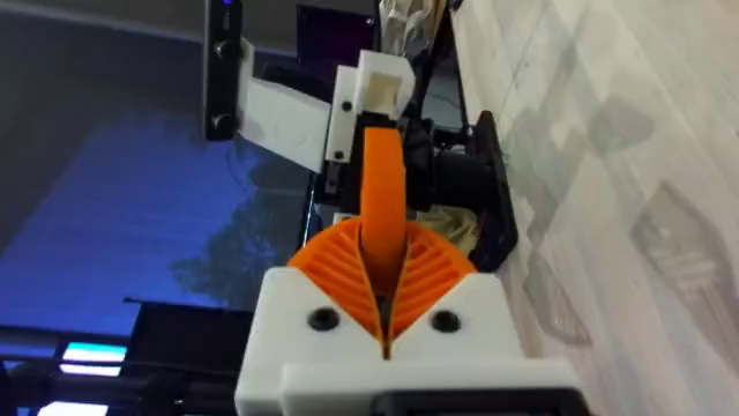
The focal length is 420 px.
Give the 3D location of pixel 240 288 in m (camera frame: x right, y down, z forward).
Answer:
(-0.746, 0.483, 2.349)

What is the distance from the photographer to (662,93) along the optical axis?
25.3 centimetres

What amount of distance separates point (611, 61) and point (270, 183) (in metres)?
2.546

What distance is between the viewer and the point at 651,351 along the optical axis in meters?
0.234

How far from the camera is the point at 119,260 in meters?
2.305

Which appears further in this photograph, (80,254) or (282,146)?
(80,254)

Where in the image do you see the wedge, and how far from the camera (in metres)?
[381, 191], 0.177 metres

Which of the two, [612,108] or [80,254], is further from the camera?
[80,254]

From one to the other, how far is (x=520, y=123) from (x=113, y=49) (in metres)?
3.423

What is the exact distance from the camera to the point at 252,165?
2.748 metres

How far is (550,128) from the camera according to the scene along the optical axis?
381 millimetres

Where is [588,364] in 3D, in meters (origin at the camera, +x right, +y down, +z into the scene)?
(0.145, 0.111, 0.286)

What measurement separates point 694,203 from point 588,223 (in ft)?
0.293

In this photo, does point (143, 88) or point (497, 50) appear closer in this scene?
point (497, 50)

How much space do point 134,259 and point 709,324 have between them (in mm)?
2600

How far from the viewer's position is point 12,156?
248.5 cm

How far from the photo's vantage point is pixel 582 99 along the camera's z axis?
335 mm

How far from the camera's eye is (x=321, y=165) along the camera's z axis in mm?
350
